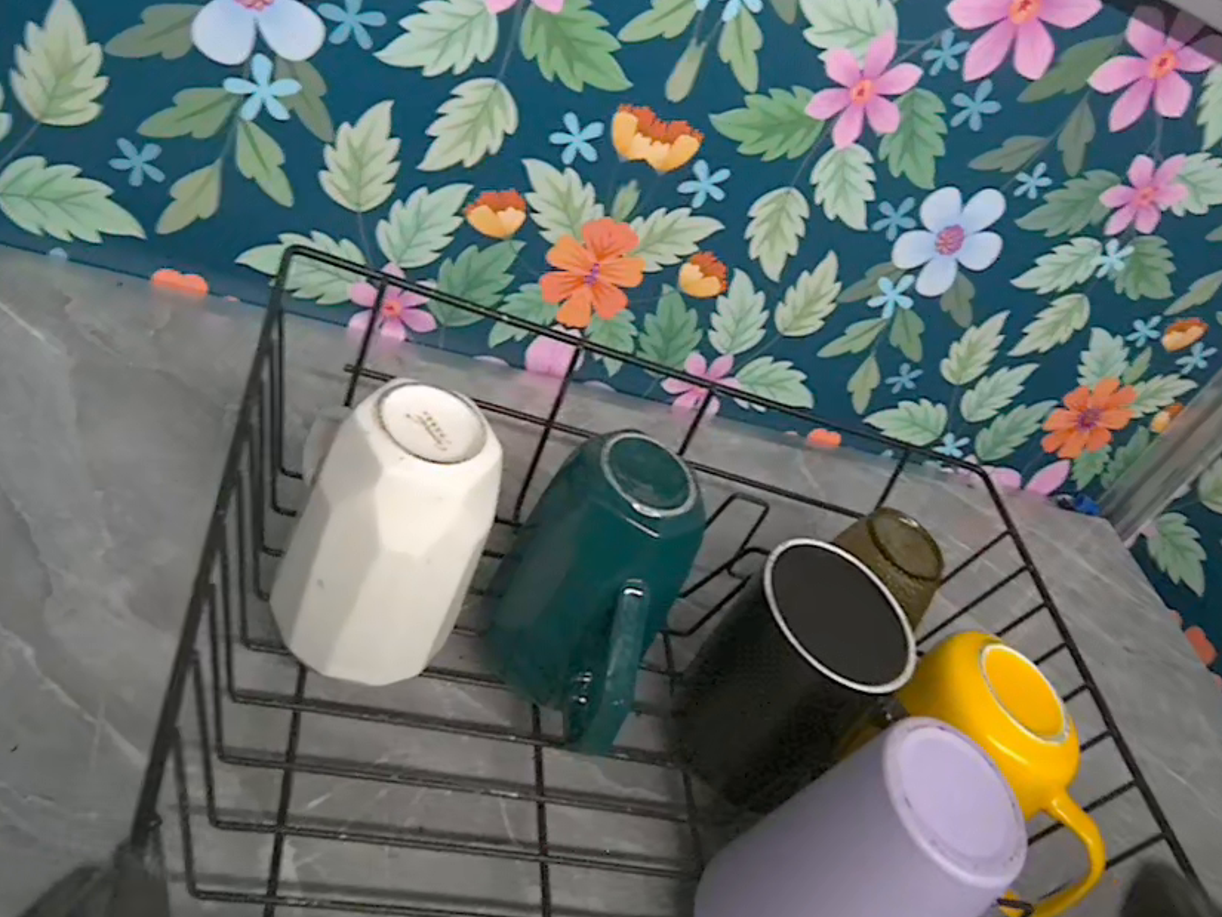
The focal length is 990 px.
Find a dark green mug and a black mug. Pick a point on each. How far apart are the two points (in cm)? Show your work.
Dark green mug: at (603, 553), depth ≈ 43.0 cm
Black mug: at (800, 664), depth ≈ 43.1 cm
Offset across the image ≈ 9.7 cm
Depth offset = 43.1 − 43.0 = 0.1 cm
Total distance = √(offset across the image² + depth offset²) = √(9.7² + 0.1²) = 9.7 cm
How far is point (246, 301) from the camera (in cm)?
64.9
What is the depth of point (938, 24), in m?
0.64
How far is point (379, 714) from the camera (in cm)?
45.7
